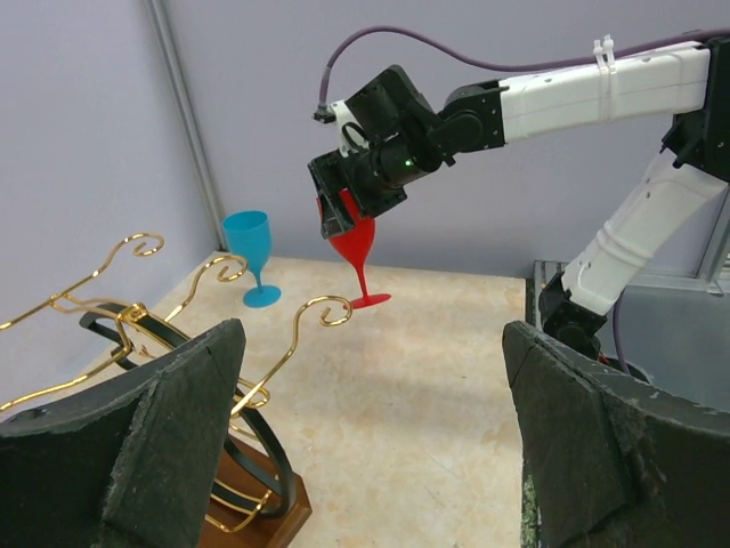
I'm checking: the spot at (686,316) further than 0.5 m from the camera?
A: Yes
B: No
A
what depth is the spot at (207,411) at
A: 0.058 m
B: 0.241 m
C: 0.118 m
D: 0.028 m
C
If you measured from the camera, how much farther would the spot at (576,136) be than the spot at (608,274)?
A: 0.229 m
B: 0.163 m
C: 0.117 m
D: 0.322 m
A
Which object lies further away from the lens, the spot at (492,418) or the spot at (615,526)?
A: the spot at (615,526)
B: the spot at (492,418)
B
